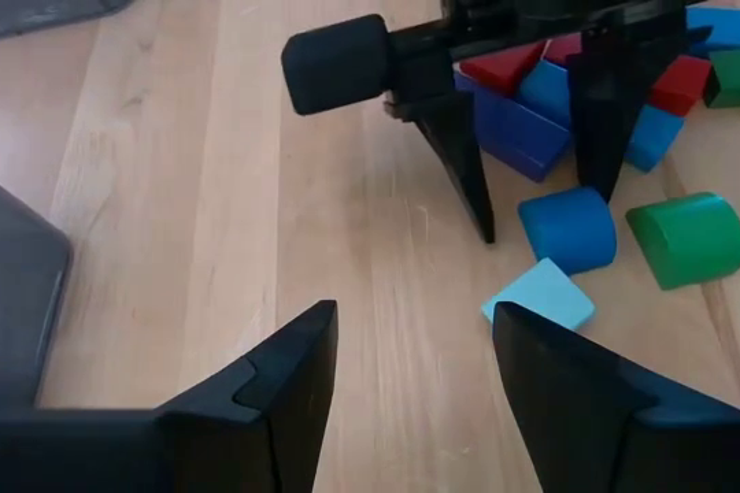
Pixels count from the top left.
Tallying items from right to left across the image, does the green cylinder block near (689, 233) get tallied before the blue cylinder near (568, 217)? yes
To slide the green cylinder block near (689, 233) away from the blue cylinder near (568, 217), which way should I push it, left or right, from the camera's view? right
